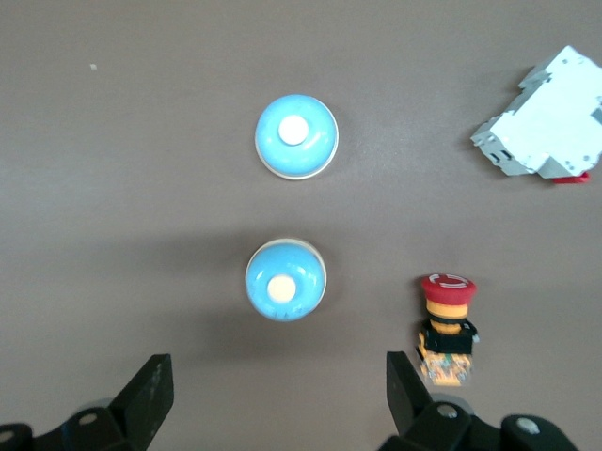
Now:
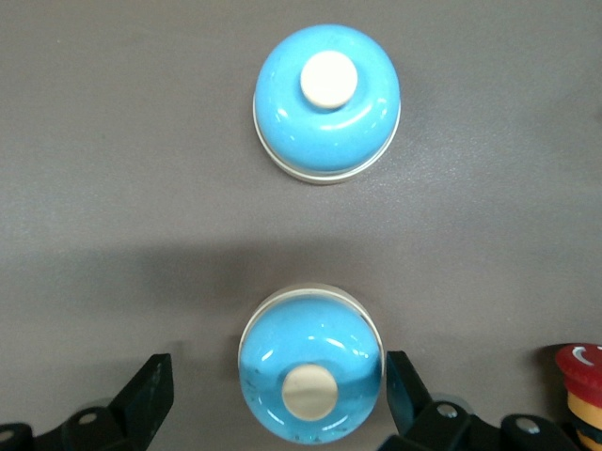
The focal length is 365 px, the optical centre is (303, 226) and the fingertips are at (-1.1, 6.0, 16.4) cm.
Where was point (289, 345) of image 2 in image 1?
[272, 266]
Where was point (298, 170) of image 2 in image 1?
[280, 173]
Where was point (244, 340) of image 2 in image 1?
[248, 267]
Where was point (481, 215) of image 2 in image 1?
[386, 200]
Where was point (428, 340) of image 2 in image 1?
[352, 273]
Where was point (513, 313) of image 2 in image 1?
[400, 257]
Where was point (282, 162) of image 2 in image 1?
[271, 168]
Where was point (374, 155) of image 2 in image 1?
[323, 165]
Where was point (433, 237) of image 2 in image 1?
[358, 212]
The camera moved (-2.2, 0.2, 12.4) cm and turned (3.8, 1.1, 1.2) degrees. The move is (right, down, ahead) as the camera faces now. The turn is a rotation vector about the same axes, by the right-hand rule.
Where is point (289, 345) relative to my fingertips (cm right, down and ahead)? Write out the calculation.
Same point in image 1: (272, 266)
Lens distortion: small
With the camera's turn undone = (272, 266) rotated by (-3.8, -1.1, -1.2) degrees = (266, 292)
Disparity in y = 292 - 345 = -53 px
Pixels from centre = 292 - 226 = 66 px
Depth = (focal length * move down - pixels from centre * move ahead) / disparity = (365 * 0.2 - 66 * 12.4) / (-53) = (73 - 818.4) / (-53) = -745.4 / (-53) = 14.1 cm
Right of the camera = (x - centre x) * depth / focal length = (289 - 303) * 14.1 / 365 = -0.5 cm
Down from the camera = (y - centre y) * depth / focal length = (345 - 226) * 14.1 / 365 = 4.6 cm
Offset = (right, down, depth) - fingertips = (-0.5, 4.6, 14.1) - (-1.1, 6.0, 16.4) = (0.6, -1.4, -2.3) cm
If I closed now, would that point be between the fingertips? maybe
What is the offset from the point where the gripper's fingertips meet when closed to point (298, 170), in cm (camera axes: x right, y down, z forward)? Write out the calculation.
Same point in image 1: (280, 173)
Lens distortion: small
With the camera's turn undone = (280, 173) rotated by (-3.8, -1.1, -1.2) degrees = (272, 198)
Disparity in y = 198 - 170 = 28 px
Pixels from centre = 198 - 226 = -28 px
Depth = (focal length * move down - pixels from centre * move ahead) / disparity = (365 * 0.2 - (-28) * 12.4) / 28 = (73 - (-347.2)) / 28 = 420.2 / 28 = 15.0 cm
Right of the camera = (x - centre x) * depth / focal length = (298 - 303) * 15.0 / 365 = -0.2 cm
Down from the camera = (y - centre y) * depth / focal length = (170 - 226) * 15.0 / 365 = -2.3 cm
Offset = (right, down, depth) - fingertips = (-0.2, -2.3, 15.0) - (-1.1, 6.0, 16.4) = (0.9, -8.3, -1.4) cm
If I closed now, would that point be between the fingertips? no
